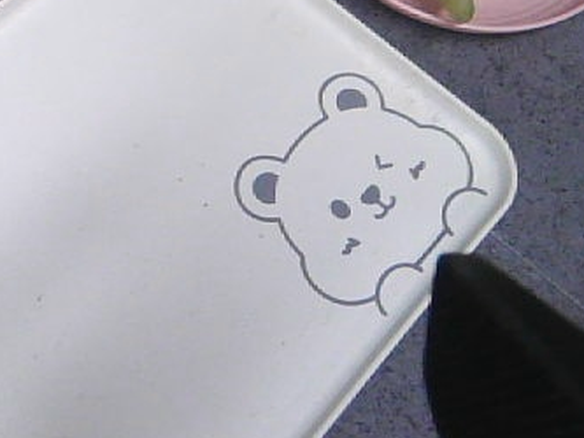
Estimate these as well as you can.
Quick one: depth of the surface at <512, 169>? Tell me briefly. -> Close to 18.2 inches.
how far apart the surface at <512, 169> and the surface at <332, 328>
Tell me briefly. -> Looks like 5.0 inches.
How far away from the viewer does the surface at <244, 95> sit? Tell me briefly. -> 18.1 inches.
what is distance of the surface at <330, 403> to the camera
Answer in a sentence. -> I'd estimate 16.4 inches.
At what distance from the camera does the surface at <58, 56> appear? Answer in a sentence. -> The surface at <58, 56> sits about 17.6 inches away.
